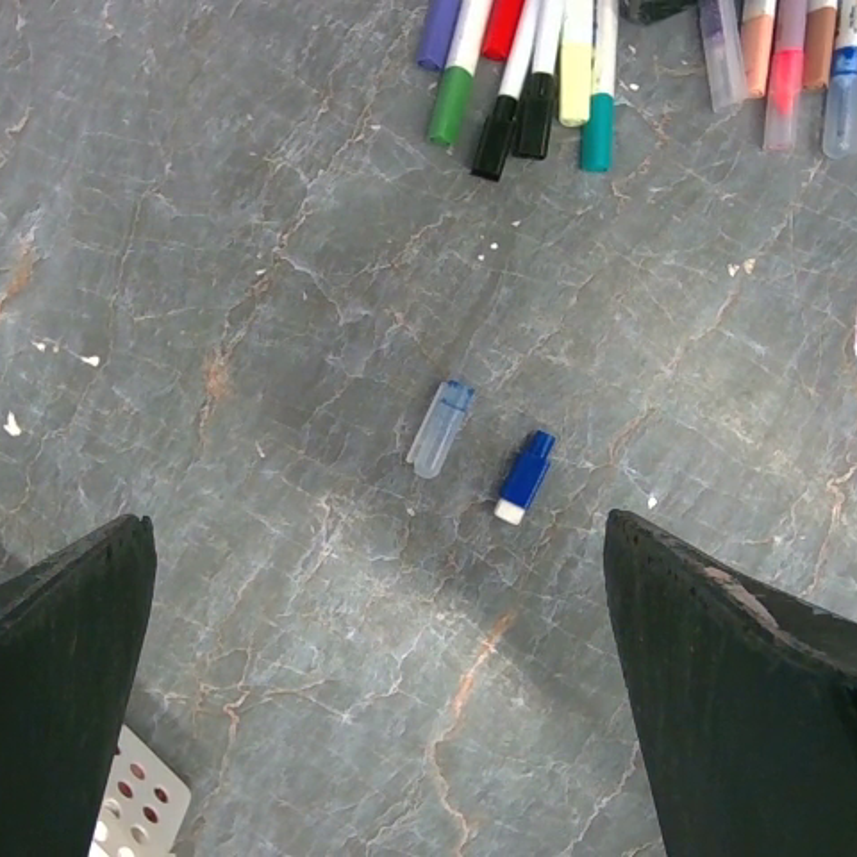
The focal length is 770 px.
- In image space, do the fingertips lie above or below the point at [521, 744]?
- The fingertips appear above the point at [521, 744] in the 2D image.
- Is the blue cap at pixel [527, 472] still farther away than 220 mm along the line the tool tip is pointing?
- No
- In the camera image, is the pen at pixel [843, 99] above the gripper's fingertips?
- Yes.
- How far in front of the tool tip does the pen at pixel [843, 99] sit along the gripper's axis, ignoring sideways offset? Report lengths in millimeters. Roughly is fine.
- Still 231 mm.
